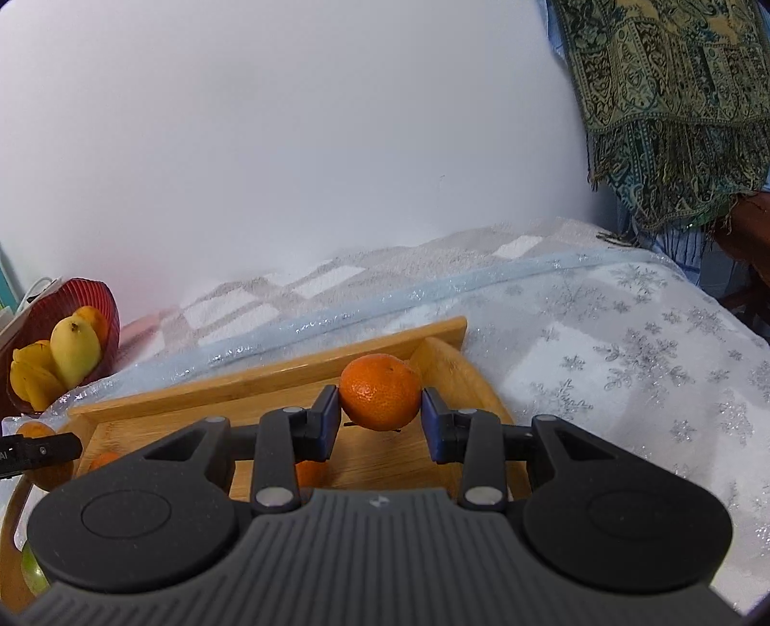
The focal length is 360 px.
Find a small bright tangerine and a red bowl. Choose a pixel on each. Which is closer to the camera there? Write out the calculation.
Small bright tangerine: at (380, 390), depth ≈ 13.2 cm
Red bowl: at (78, 292), depth ≈ 38.3 cm
Depths: 13.2 < 38.3
Answer: small bright tangerine
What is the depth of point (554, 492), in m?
0.055
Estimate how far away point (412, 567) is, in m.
0.041
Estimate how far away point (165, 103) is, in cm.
38.6
